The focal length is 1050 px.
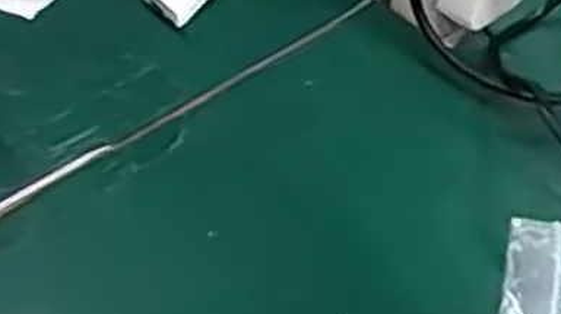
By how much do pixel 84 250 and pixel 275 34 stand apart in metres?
0.209

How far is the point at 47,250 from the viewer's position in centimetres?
55.4

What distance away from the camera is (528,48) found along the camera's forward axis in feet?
2.298

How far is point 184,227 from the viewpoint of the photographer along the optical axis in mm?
570

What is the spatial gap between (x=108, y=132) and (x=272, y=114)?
9.9cm

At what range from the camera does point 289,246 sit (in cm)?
56.9

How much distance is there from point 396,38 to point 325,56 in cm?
4.9

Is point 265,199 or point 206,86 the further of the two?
point 206,86

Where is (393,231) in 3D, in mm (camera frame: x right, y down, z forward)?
(62, 41, 582)

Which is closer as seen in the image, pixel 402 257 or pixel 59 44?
pixel 402 257

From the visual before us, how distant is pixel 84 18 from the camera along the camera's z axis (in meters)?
0.684

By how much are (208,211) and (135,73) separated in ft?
0.377

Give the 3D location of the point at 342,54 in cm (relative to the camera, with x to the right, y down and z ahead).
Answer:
(4.0, -6.6, 67.5)

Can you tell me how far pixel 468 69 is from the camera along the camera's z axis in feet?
2.141

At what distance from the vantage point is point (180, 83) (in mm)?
642

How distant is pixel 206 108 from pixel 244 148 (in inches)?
1.54

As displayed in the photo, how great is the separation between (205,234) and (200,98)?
0.106 m

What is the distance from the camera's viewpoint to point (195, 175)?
1.966 ft

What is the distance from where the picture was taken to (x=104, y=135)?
2.003 ft

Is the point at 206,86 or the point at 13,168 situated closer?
the point at 13,168

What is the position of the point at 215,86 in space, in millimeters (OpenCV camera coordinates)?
(-40, -43, 647)
